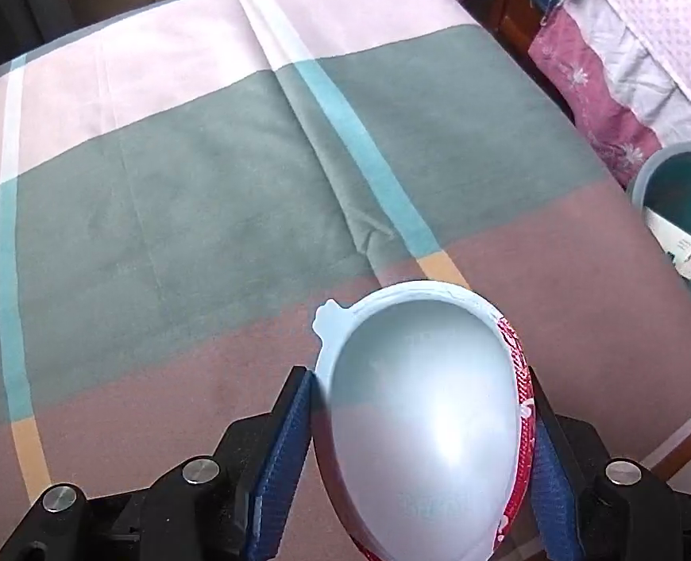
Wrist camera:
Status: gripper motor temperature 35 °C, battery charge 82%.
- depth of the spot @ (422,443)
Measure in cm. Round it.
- Approximately 11 cm.
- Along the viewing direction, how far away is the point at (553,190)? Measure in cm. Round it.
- Estimated at 24 cm.
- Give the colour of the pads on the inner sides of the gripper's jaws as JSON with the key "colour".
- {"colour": "blue"}
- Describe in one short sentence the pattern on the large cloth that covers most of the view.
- It has large colour blocks crossed by narrow stripes.
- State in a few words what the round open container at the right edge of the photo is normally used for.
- Holding rubbish
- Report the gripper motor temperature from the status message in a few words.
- 35 °C
